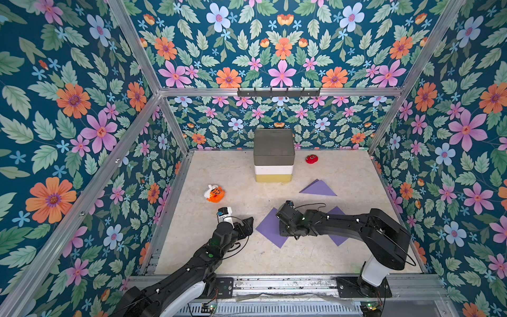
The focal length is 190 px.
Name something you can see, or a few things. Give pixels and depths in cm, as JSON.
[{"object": "orange tiger plush toy", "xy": [214, 194], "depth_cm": 96.4}, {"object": "grey white yellow stacked box", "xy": [274, 149], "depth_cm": 118.9}, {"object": "small red toy", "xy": [311, 159], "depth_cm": 113.9}]
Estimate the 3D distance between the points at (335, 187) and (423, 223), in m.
0.403
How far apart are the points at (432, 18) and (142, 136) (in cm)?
128.1
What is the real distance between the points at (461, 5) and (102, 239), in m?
1.499
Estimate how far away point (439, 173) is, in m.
0.779
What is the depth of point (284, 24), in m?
0.744
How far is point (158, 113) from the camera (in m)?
0.987
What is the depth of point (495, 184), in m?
0.586
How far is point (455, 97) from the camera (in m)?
0.705
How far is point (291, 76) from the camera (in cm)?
90.5
